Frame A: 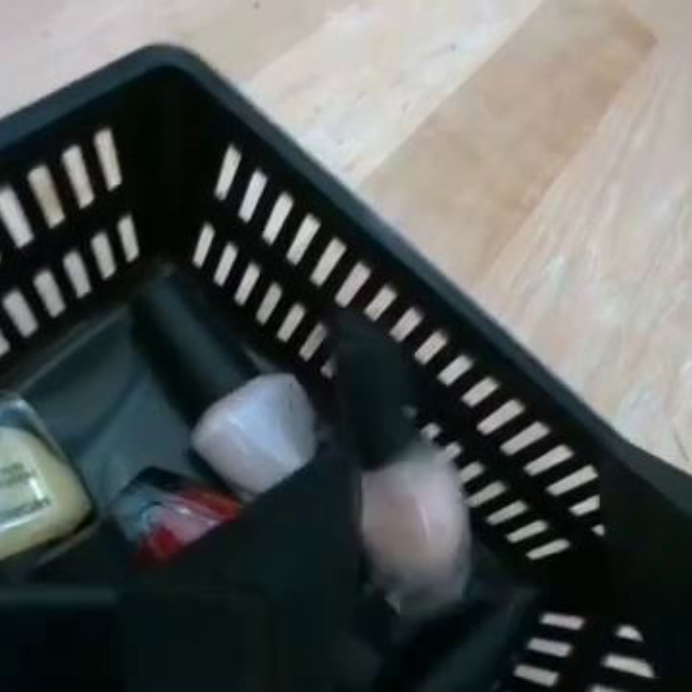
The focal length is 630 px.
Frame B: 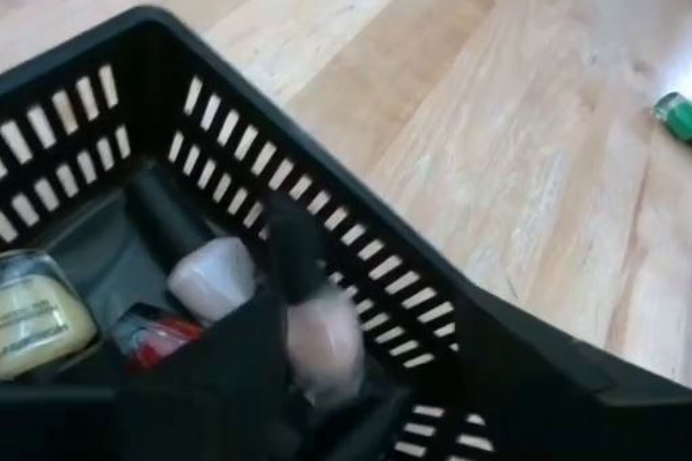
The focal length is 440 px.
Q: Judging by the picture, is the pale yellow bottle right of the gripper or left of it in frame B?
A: left
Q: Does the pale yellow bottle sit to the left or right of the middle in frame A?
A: left
